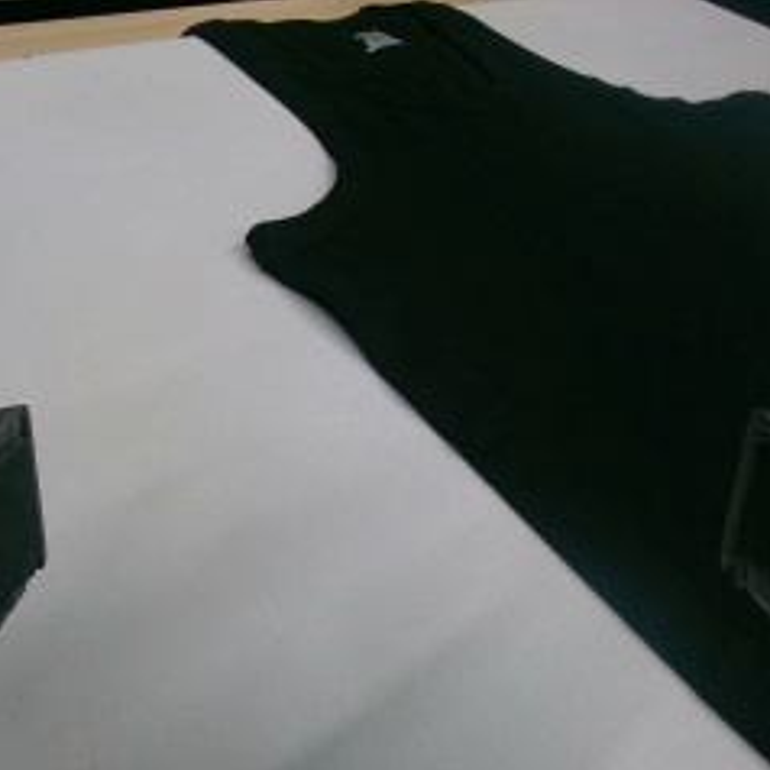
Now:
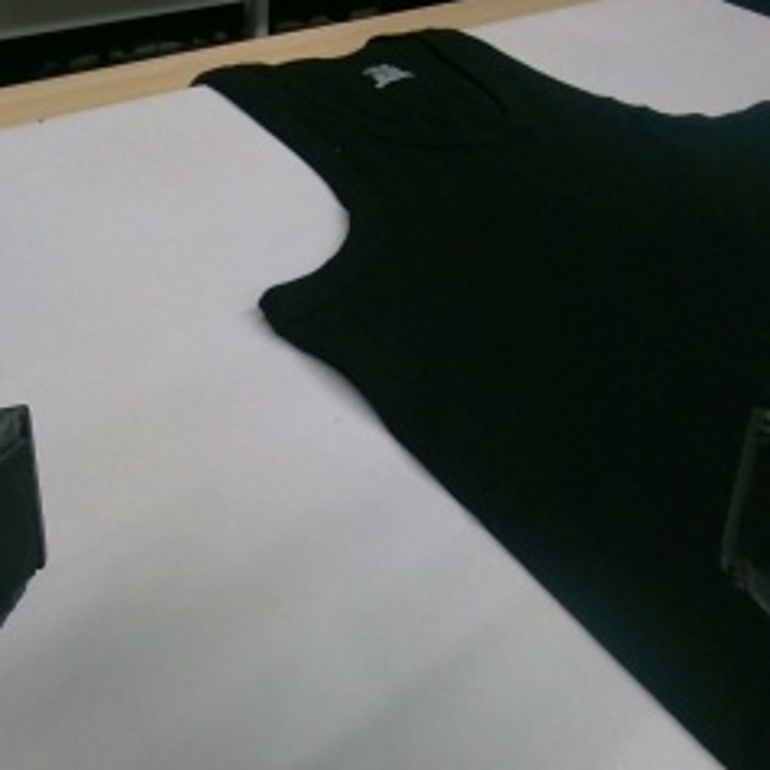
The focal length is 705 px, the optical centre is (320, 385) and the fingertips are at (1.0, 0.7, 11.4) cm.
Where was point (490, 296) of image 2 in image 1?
[474, 249]
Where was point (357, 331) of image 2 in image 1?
[342, 272]
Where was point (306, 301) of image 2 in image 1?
[293, 241]
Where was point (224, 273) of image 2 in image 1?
[210, 209]
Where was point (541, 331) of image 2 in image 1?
[525, 285]
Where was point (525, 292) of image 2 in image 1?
[509, 248]
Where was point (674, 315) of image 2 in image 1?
[653, 279]
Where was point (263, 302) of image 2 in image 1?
[250, 239]
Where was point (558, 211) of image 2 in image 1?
[541, 177]
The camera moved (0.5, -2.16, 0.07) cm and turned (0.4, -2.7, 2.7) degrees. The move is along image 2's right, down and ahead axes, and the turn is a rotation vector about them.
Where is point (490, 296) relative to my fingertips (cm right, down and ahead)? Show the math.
Match in image 1: (474, 249)
Lens distortion: small
Without the rotation = (474, 249) rotated by (-0.4, 2.7, -2.7) degrees = (502, 245)
Shift in y = 245 − 296 = -51 px
Pixels from centre = 245 − 385 = -140 px
Depth = (focal length × move down − pixels from centre × move ahead) ÷ shift = (705 × (-2.16) − (-140) × 0.07) ÷ (-51) = (-1522.8 − (-9.8)) ÷ (-51) = -1513 ÷ (-51) = 29.7 cm
Right of the camera = (x − centre x) × depth ÷ focal length = (490 − 320) × 29.7 ÷ 705 = 7.2 cm
Down from the camera = (y − centre y) × depth ÷ focal length = (296 − 385) × 29.7 ÷ 705 = -3.7 cm
Offset = (right, down, depth) − fingertips = (7.2, -3.7, 29.7) − (1.0, 0.7, 11.4) = (6.2, -4.4, 18.3) cm
Would closing now pinch that exact spot? no
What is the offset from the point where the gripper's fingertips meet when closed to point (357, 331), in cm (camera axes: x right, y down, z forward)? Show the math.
Match in image 1: (342, 272)
Lens distortion: small
Without the rotation = (342, 272) rotated by (-0.4, 2.7, -2.7) degrees = (370, 275)
Shift in y = 275 − 331 = -56 px
Pixels from centre = 275 − 385 = -110 px
Depth = (focal length × move down − pixels from centre × move ahead) ÷ shift = (705 × (-2.16) − (-110) × 0.07) ÷ (-56) = (-1522.8 − (-7.7)) ÷ (-56) = -1515.1 ÷ (-56) = 27.1 cm
Right of the camera = (x − centre x) × depth ÷ focal length = (357 − 320) × 27.1 ÷ 705 = 1.4 cm
Down from the camera = (y − centre y) × depth ÷ focal length = (331 − 385) × 27.1 ÷ 705 = -2.1 cm
Offset = (right, down, depth) − fingertips = (1.4, -2.1, 27.1) − (1.0, 0.7, 11.4) = (0.4, -2.8, 15.7) cm
Would closing now pinch that exact spot? no
